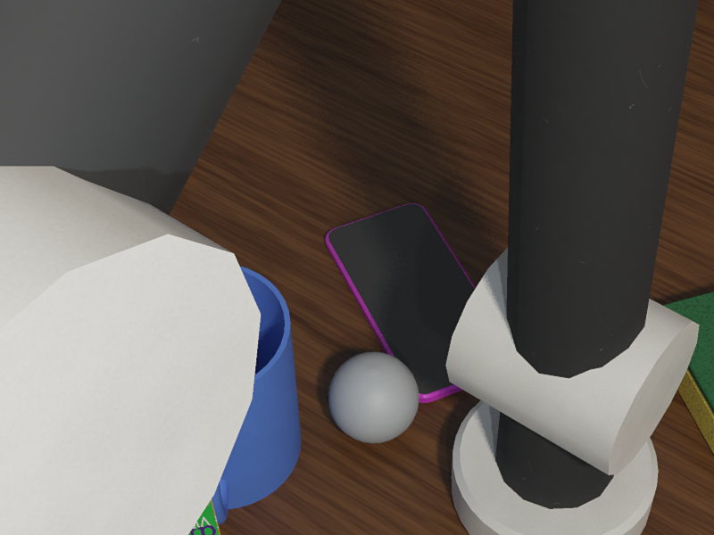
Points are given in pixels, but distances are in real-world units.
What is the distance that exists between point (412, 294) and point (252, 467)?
17.7 cm

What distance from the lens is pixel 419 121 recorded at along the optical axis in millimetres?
1013

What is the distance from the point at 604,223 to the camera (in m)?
0.57

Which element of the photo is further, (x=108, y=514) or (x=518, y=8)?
(x=518, y=8)

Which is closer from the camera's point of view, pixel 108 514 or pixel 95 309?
pixel 95 309

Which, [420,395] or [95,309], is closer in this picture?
[95,309]

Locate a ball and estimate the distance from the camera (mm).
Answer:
[373, 397], 797 mm

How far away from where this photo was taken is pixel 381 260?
91.7 centimetres

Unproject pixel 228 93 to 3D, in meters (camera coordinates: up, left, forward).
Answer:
(0.029, 0.022, 0.235)

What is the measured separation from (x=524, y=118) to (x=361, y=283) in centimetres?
37.3

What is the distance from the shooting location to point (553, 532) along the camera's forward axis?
754mm

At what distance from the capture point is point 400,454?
829 millimetres

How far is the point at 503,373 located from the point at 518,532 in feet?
0.38

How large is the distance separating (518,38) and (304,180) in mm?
467

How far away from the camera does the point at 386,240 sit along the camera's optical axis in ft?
3.05

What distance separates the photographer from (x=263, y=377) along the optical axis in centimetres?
73.1

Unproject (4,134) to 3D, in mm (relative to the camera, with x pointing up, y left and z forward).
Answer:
(19, 51, 199)

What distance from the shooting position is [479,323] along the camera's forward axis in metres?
0.69
